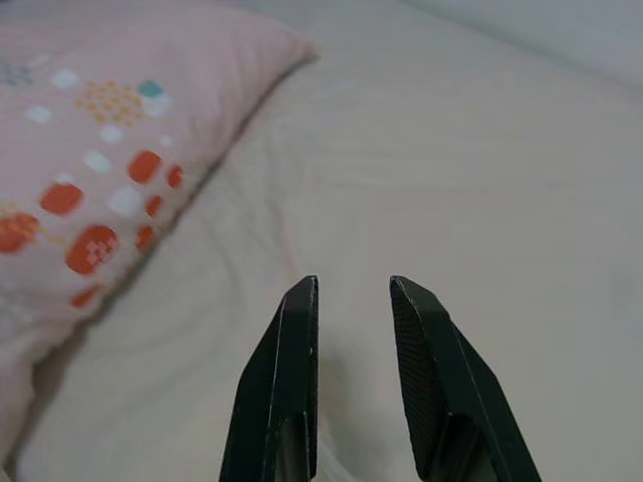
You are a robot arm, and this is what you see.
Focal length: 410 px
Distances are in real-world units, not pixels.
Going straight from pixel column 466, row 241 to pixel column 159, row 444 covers 36.3 centimeters.
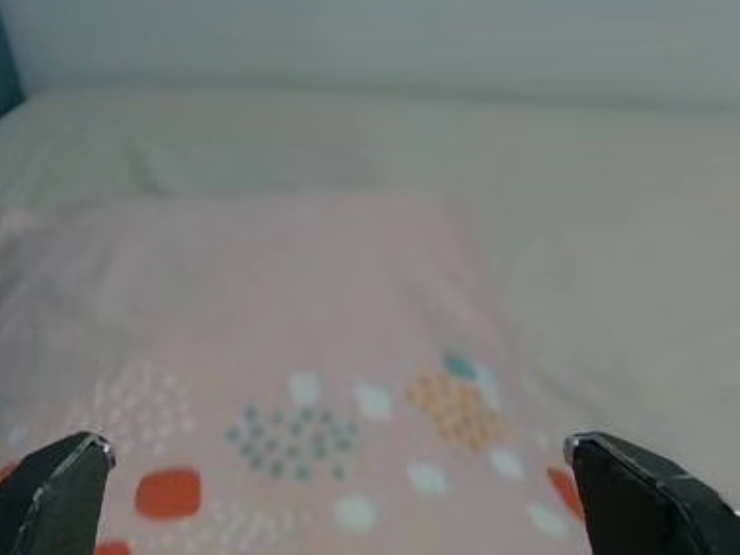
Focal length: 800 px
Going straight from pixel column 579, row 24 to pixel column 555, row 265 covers 33.4 centimeters.
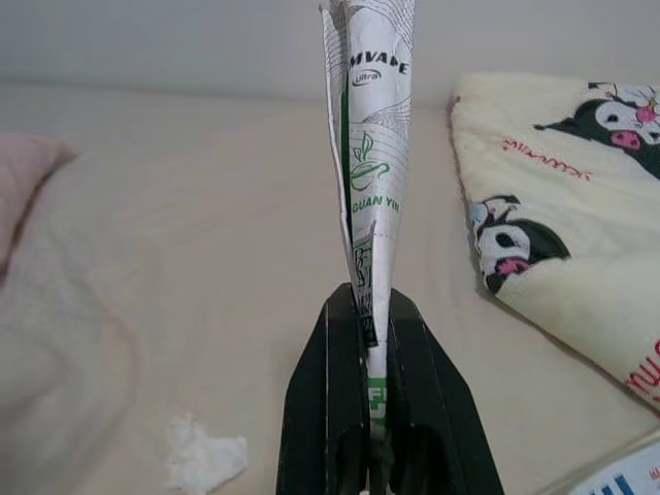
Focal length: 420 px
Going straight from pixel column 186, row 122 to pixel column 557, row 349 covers 73.8 centimeters.
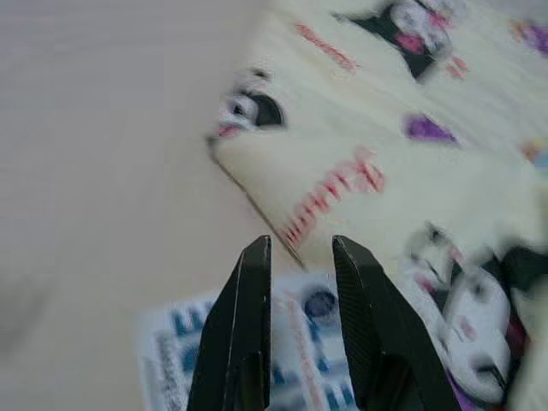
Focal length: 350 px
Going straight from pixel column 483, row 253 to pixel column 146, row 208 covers 38.9 centimeters.
